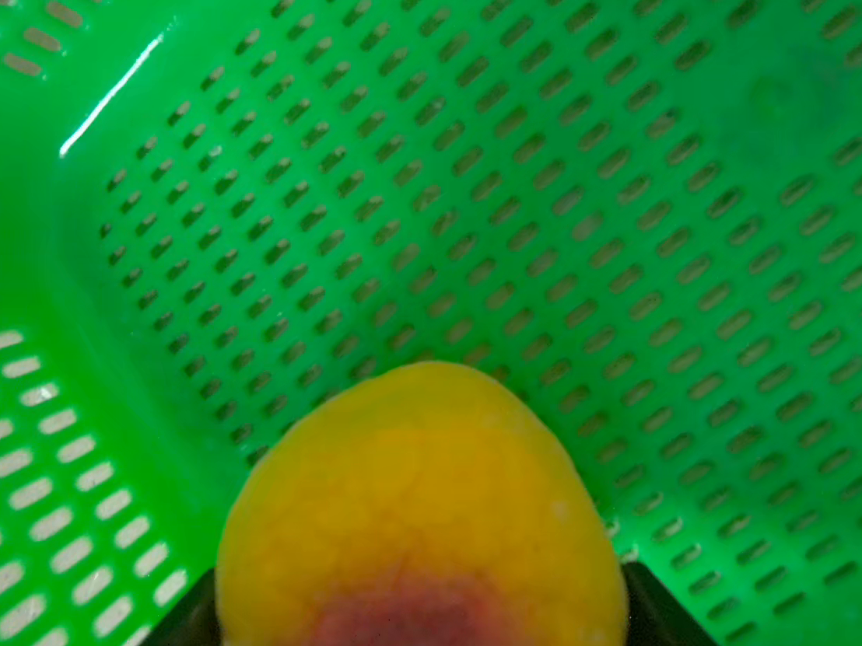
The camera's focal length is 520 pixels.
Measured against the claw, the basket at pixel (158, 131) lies left.
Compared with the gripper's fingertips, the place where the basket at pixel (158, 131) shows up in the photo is higher.
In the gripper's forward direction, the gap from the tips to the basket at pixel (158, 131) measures 7 centimetres.
